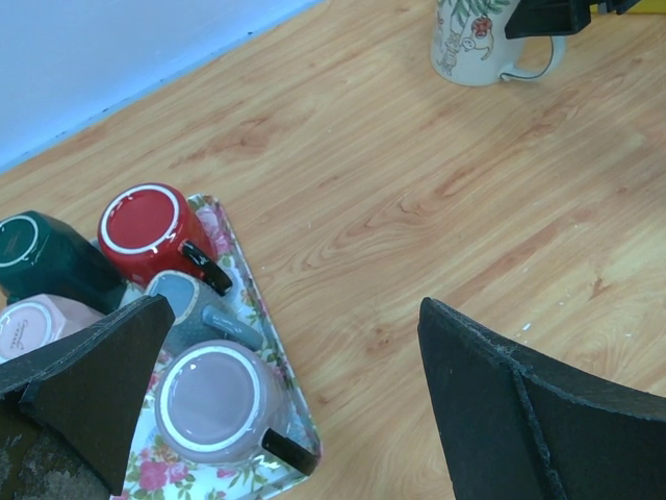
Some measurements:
Which side border of the image, right or left, has less space between it and the red mug?
Options: right | left

left

If the wrist turned the camera toward the red mug, would it be turning right or left?
Options: left | right

left

